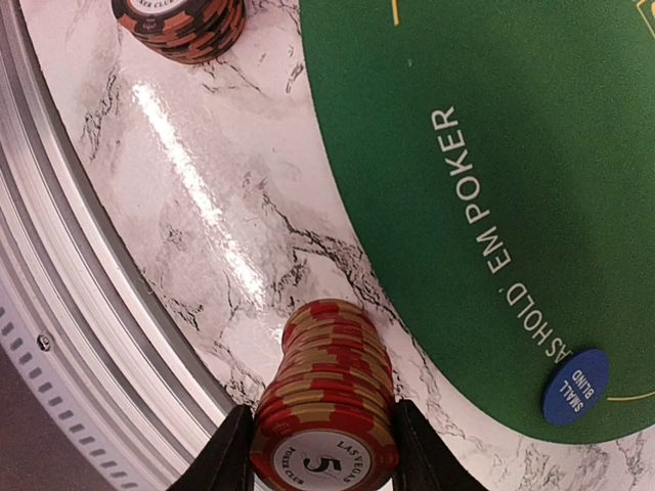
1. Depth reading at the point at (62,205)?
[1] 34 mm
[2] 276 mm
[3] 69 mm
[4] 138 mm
4
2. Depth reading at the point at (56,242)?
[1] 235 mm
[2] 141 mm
2
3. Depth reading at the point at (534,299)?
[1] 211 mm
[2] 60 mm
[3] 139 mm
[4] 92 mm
3
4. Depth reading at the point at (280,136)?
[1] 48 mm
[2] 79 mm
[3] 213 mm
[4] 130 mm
4
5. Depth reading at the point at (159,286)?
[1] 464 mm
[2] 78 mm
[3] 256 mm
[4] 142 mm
4
